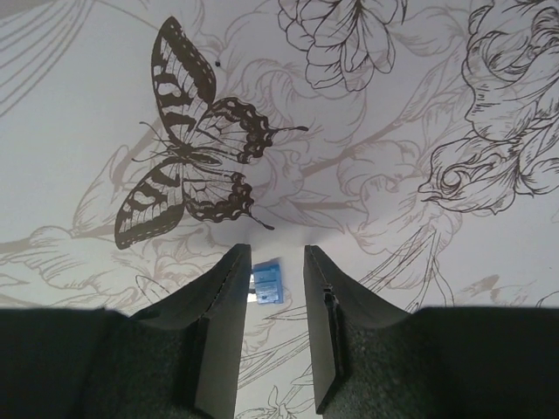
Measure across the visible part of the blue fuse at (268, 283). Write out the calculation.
Real span ≈ 1.2 cm
Edges: (254, 285), (281, 282)
Span in the image = √((281 - 254)² + (285 - 282)²) = 27 px
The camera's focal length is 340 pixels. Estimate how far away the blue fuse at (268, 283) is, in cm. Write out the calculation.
Depth = focal length × real span / span in the image = 340 × 1.2 / 27 = 15.1 cm
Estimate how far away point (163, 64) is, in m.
0.125
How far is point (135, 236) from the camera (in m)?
0.144
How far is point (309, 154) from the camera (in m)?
0.145
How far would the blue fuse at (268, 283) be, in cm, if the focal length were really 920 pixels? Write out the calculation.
Depth = focal length × real span / span in the image = 920 × 1.2 / 27 = 40.9 cm
